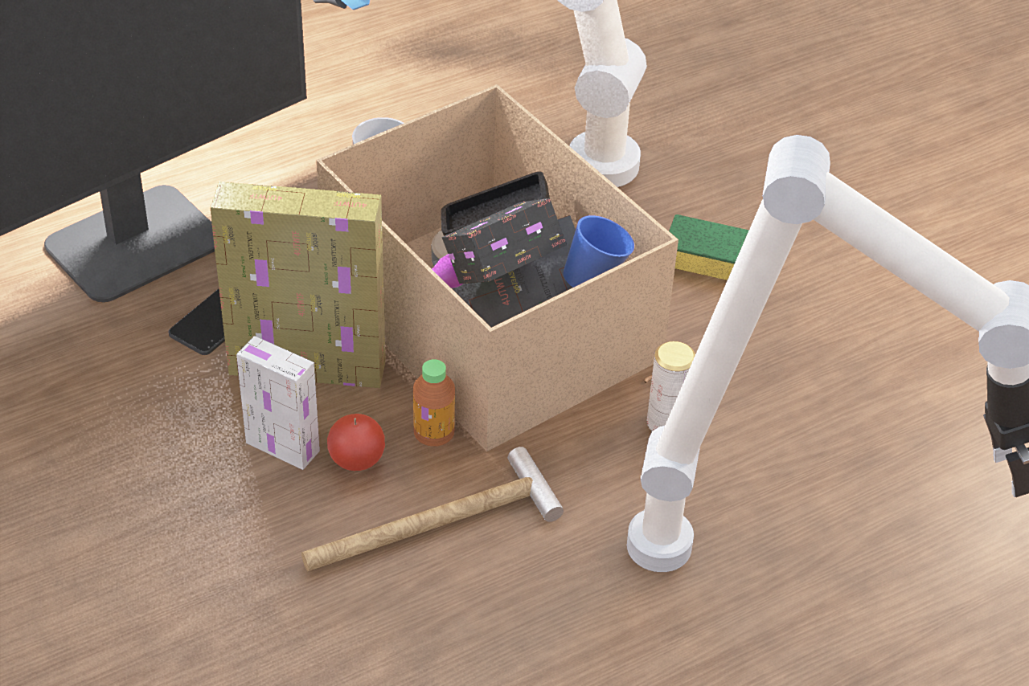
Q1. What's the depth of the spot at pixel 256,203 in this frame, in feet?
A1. Approx. 7.5 feet.

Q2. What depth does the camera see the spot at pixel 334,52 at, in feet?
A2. Approx. 9.9 feet.

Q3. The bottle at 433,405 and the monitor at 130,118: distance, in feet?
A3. Approx. 2.0 feet.

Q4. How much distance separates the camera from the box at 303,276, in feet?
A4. Approx. 7.7 feet.

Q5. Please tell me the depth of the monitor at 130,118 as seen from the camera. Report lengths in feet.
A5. Approx. 8.3 feet.

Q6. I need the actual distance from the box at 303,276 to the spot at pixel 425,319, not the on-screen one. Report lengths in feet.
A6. Approx. 0.6 feet.

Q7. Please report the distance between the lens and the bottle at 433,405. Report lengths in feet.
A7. Approx. 7.7 feet.

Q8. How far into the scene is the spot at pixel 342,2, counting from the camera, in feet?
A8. Approx. 9.2 feet.

